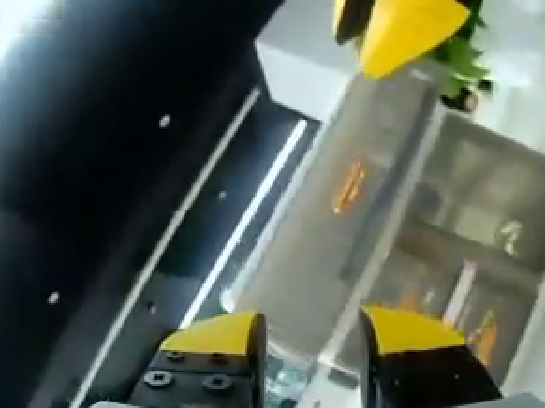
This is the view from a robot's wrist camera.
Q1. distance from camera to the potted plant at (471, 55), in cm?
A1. 48.4

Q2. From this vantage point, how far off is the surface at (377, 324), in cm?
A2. 10.0

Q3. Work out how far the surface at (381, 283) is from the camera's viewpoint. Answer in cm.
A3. 27.8

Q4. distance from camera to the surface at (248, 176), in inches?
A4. 180.6

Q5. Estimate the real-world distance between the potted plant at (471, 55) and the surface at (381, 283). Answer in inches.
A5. 15.4

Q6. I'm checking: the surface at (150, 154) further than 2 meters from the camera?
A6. Yes

